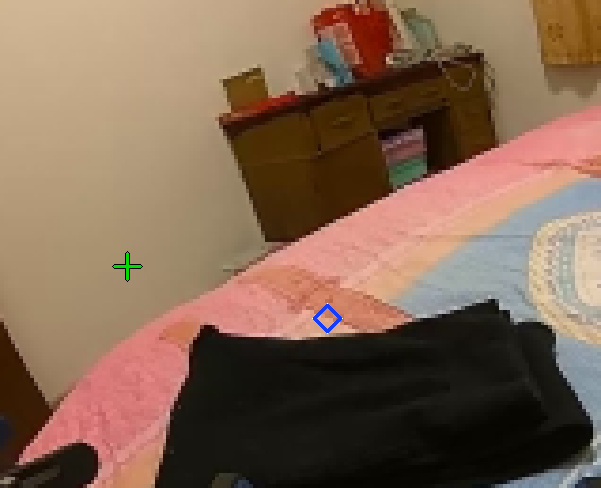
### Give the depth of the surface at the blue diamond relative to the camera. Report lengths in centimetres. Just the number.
52

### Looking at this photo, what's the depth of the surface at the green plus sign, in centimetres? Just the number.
217

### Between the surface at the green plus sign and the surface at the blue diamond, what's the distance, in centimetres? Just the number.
182

